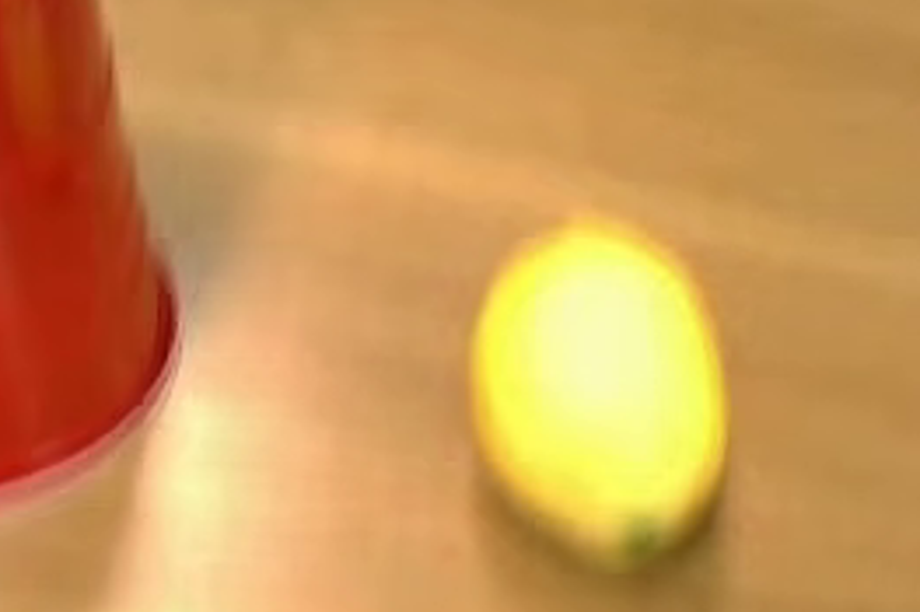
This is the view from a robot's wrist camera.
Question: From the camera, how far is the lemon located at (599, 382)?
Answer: ~9.8 inches

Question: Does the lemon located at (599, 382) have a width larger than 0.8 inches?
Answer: yes

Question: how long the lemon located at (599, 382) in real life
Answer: ~2.7 inches

